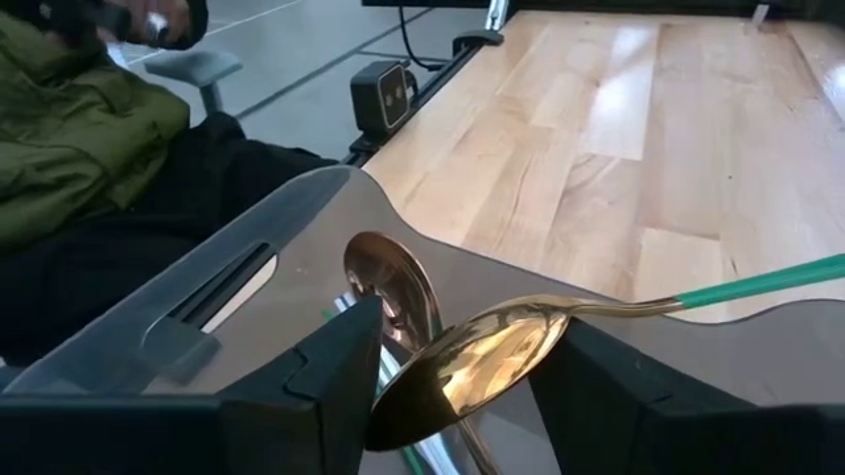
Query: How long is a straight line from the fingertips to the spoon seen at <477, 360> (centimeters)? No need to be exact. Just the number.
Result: 2
